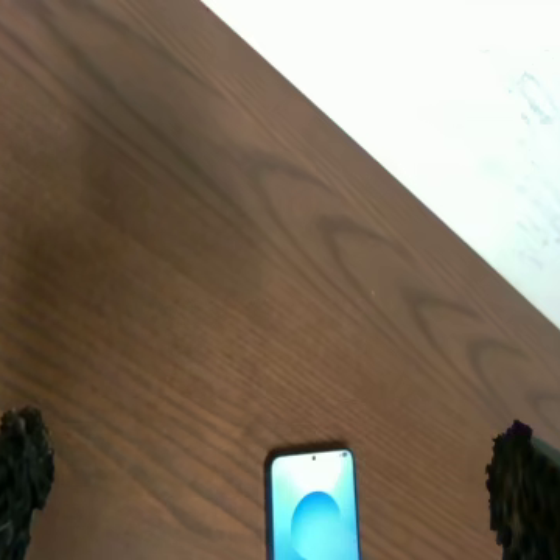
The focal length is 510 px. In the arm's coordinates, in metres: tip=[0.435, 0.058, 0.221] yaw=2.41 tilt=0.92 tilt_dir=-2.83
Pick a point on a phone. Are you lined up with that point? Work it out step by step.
Phone: pixel (313, 520)
Spot straight below the gripper: (37, 443)
Error right in the picture ≈ 0.184 m
Error up in the picture ≈ -0.051 m
Picture right, in the arm's axes = (cos(yaw), sin(yaw)) = (cos(2.41), sin(2.41)) = (-0.744, 0.668)
Picture up, in the arm's axes = (-sin(yaw), cos(yaw)) = (-0.668, -0.744)
Move = error right · picture right + error up · picture up = 0.184 · (-0.744, 0.668) + (-0.051) · (-0.668, -0.744) = (-0.103, 0.161) m
Goal = tip + move = (0.435, 0.058) + (-0.103, 0.161) = (0.332, 0.219) m
Distance to move = √((-0.103)² + 0.161²) = 0.191 m
Lined up (within 0.02 m)? 0.191 ≥ 0.02, so no
